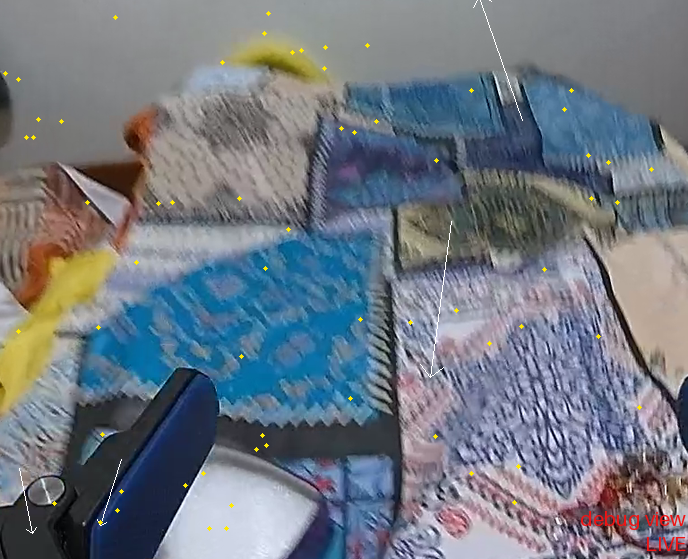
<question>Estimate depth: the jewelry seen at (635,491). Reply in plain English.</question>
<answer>Depth: 0.225 metres.</answer>
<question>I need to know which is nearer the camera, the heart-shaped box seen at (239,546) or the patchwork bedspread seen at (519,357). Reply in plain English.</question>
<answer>The heart-shaped box is in front.</answer>
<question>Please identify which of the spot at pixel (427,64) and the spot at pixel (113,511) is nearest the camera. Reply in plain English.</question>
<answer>That's the spot at pixel (113,511).</answer>
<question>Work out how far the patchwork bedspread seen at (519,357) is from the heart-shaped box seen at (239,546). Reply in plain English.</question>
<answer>Straight line: 0.191 metres.</answer>
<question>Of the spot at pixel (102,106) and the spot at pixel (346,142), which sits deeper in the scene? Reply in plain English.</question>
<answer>The spot at pixel (102,106), by depth.</answer>
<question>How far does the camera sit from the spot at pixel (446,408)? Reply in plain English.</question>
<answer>0.327 metres or so.</answer>
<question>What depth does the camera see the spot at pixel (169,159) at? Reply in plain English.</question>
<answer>0.674 metres.</answer>
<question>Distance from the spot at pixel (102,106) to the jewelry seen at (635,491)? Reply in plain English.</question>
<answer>Roughly 1.673 metres.</answer>
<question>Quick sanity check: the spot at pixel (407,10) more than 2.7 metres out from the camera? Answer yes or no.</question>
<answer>No</answer>
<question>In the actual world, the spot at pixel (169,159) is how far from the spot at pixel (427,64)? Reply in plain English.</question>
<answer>Straight line: 1.049 metres.</answer>
